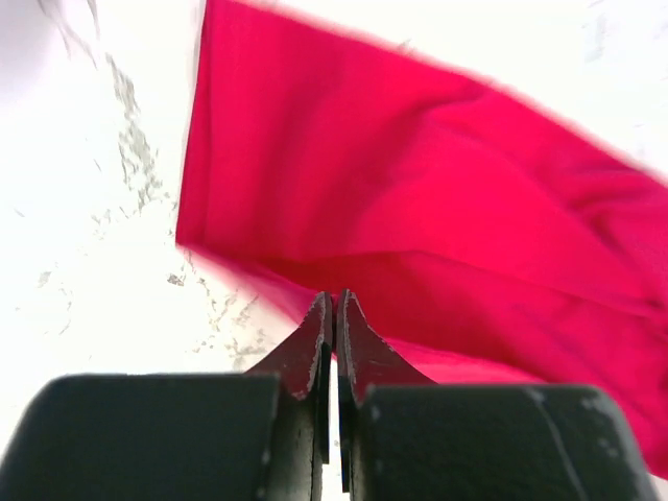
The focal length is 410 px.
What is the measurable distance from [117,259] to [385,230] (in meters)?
0.174

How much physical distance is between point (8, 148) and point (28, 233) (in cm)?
4.7

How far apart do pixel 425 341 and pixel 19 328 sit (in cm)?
26.4

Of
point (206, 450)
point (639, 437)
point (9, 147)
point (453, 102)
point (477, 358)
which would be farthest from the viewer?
point (639, 437)

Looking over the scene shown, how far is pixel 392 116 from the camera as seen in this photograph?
0.281m

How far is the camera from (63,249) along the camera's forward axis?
9.33 inches

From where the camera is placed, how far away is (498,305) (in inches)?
12.72

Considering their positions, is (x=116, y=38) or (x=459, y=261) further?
(x=459, y=261)

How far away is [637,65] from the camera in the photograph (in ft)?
1.112

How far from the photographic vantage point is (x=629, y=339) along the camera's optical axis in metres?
0.368

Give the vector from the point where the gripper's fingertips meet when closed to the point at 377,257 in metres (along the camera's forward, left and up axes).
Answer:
(0.141, -0.028, 0.015)

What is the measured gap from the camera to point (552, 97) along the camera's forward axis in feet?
1.048

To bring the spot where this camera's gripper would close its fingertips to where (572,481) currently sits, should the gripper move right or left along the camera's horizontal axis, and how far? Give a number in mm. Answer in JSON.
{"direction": "right", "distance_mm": 18}

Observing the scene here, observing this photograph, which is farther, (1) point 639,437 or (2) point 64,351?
(1) point 639,437

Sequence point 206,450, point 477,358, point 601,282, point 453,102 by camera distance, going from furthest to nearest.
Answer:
point 601,282, point 477,358, point 453,102, point 206,450

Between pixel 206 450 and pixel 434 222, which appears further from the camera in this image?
pixel 434 222

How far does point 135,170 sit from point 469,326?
0.259 meters

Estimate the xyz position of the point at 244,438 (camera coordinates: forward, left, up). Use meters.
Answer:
(0.031, 0.007, -0.014)

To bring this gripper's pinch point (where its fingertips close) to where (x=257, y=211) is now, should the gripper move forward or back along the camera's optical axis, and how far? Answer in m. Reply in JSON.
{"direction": "forward", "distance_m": 0.114}

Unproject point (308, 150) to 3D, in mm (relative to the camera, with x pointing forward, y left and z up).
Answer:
(268, 20, 66)

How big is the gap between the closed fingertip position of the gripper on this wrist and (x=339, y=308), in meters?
0.025

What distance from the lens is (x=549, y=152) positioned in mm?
320

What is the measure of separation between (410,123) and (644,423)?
1.191 feet

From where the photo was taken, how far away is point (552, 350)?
1.131 feet

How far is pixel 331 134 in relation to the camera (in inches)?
10.67

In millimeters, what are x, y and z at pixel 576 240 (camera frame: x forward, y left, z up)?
(337, -197, 9)

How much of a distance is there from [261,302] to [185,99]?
13.5 centimetres
